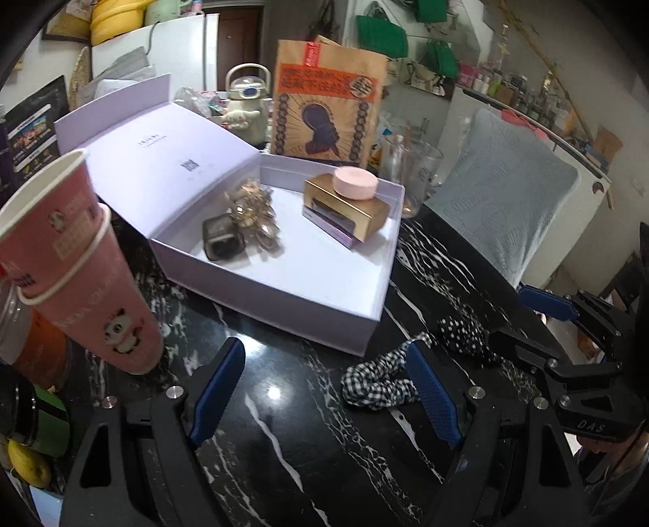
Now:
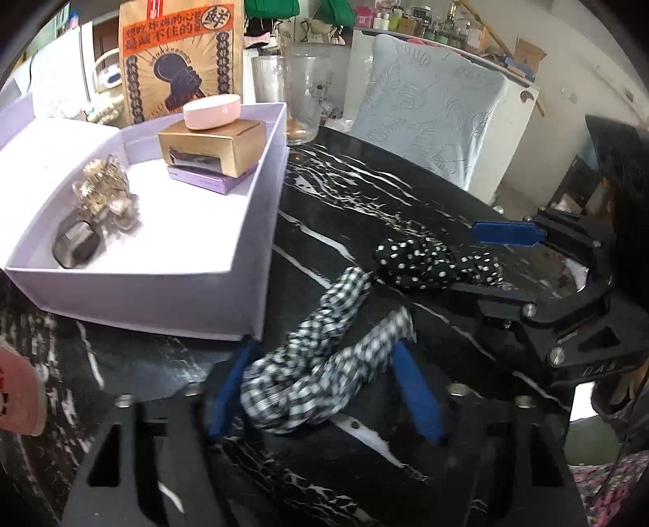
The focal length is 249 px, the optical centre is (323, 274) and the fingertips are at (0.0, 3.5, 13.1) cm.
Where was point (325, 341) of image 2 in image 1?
[396, 367]
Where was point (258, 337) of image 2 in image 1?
[363, 354]
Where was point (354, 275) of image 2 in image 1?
[425, 337]
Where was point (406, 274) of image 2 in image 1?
[453, 341]
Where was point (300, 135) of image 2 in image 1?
[406, 212]
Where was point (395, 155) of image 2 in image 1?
[469, 245]
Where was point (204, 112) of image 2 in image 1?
[351, 186]
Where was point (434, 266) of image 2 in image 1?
[470, 341]
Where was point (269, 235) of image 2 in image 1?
[382, 296]
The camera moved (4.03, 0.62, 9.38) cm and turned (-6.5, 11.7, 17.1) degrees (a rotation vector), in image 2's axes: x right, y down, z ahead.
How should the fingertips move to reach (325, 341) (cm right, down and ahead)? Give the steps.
Same point in image 1: (396, 367)
Lens distortion: too large to triangulate
Depth ≈ 11.5 cm
Right of the camera = (x − centre x) × depth ÷ focal length = (325 − 323) × 11.5 ÷ 249 = 0.1 cm
Down from the camera = (y − centre y) × depth ÷ focal length = (341 − 274) × 11.5 ÷ 249 = 3.1 cm
From the fingertips = (right, down, depth) − fingertips = (0.1, 3.1, 11.5) − (0.0, 3.5, 13.1) = (0.1, -0.4, -1.6) cm
Between the fingers? yes
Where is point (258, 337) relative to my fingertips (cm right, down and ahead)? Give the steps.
Same point in image 1: (363, 354)
Lens distortion: too large to triangulate
Depth ≈ 12.3 cm
Right of the camera = (x − centre x) × depth ÷ focal length = (258 − 323) × 12.3 ÷ 249 = -3.2 cm
Down from the camera = (y − centre y) × depth ÷ focal length = (337 − 274) × 12.3 ÷ 249 = 3.1 cm
From the fingertips = (right, down, depth) − fingertips = (-3.2, 3.1, 12.3) − (0.0, 3.5, 13.1) = (-3.2, -0.4, -0.8) cm
Between the fingers? maybe
